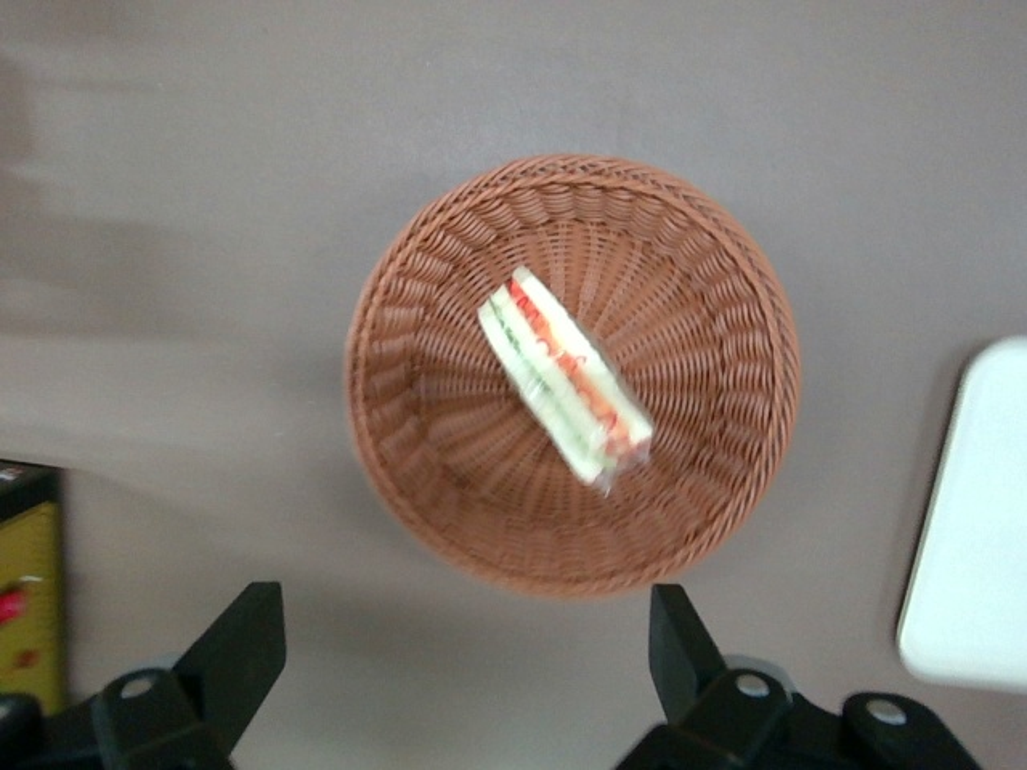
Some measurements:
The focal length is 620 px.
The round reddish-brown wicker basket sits 16.7 inches from the camera.
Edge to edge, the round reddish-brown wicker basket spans 11.3 inches.
